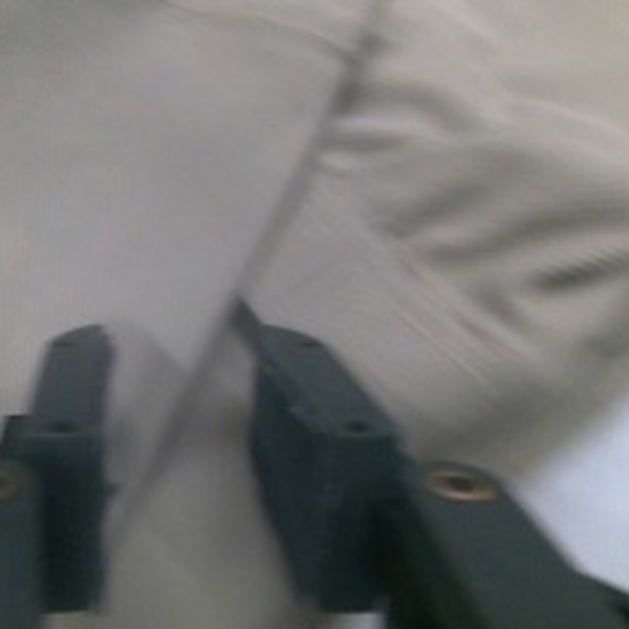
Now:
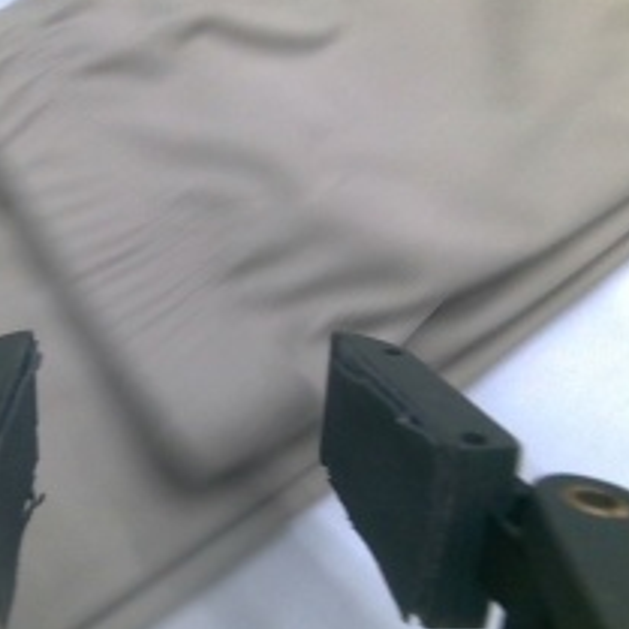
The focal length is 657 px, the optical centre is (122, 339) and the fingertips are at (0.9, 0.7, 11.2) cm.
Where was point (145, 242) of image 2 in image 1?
[296, 194]
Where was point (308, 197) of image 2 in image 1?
[489, 127]
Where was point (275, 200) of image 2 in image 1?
[449, 134]
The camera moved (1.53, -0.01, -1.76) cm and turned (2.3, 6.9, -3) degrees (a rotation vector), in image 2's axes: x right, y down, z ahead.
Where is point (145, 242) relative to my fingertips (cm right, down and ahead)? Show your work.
In image 1: (296, 194)
Lens distortion: small
Without the rotation = (296, 194) rotated by (-2.3, -6.9, 3) degrees = (219, 232)
Shift in x = 219 - 145 = 74 px
Pixels from centre = 219 - 122 = 97 px
Depth = (focal length * move right - pixels from centre * move ahead) / shift = (657 * 1.53 - 97 * (-1.76)) / 74 = (1005.21 - (-170.72)) / 74 = 1175.93 / 74 = 15.9 cm
Right of the camera = (x - centre x) * depth / focal length = (145 - 122) * 15.9 / 657 = 0.6 cm
Down from the camera = (y - centre y) * depth / focal length = (242 - 339) * 15.9 / 657 = -2.3 cm
From the fingertips = (right, down, depth) - fingertips = (0.6, -2.3, 15.9) - (0.9, 0.7, 11.2) = (-0.3, -3.0, 4.7) cm
Between the fingers? no
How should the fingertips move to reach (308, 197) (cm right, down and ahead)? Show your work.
In image 1: (489, 127)
Lens distortion: small
Without the rotation = (489, 127) rotated by (-2.3, -6.9, 3) degrees = (397, 183)
Shift in x = 397 - 308 = 89 px
Pixels from centre = 397 - 122 = 275 px
Depth = (focal length * move right - pixels from centre * move ahead) / shift = (657 * 1.53 - 275 * (-1.76)) / 89 = (1005.21 - (-484)) / 89 = 1489.21 / 89 = 16.7 cm
Right of the camera = (x - centre x) * depth / focal length = (308 - 122) * 16.7 / 657 = 4.7 cm
Down from the camera = (y - centre y) * depth / focal length = (197 - 339) * 16.7 / 657 = -3.6 cm
From the fingertips = (right, down, depth) - fingertips = (4.7, -3.6, 16.7) - (0.9, 0.7, 11.2) = (3.8, -4.3, 5.5) cm
Between the fingers? no
